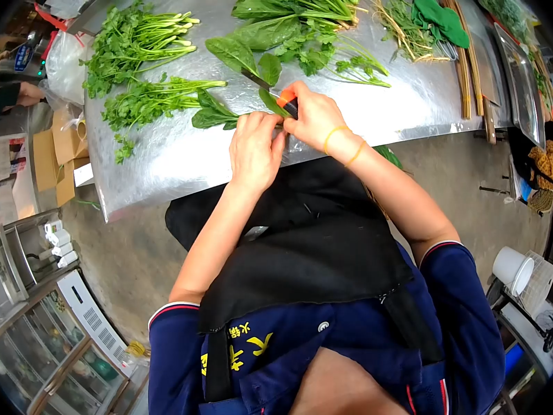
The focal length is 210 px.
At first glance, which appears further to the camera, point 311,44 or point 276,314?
point 311,44

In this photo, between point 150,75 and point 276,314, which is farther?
point 150,75

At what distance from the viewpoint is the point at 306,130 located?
0.269 metres

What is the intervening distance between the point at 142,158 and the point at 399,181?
1.522 feet

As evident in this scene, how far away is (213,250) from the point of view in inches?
11.37

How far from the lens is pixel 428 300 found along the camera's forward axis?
0.148m

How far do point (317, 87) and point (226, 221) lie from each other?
273 mm

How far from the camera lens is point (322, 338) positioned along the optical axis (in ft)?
0.471

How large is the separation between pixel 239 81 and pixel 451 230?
16.40 inches

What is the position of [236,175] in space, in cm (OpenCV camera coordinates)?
(-5.8, -4.7, 30.4)

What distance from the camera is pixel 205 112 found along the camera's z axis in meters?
0.328

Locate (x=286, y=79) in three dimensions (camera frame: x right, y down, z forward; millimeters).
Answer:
(18, -225, 327)

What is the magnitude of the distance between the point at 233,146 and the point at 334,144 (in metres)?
0.145

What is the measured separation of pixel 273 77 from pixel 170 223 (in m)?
0.498

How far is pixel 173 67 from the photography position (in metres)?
0.327

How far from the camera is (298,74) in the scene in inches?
12.75

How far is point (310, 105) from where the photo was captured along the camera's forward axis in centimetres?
25.3

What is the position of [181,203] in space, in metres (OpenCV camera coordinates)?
(-0.283, -0.013, 0.593)

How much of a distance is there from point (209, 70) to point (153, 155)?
199mm

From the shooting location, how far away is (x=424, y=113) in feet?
1.038
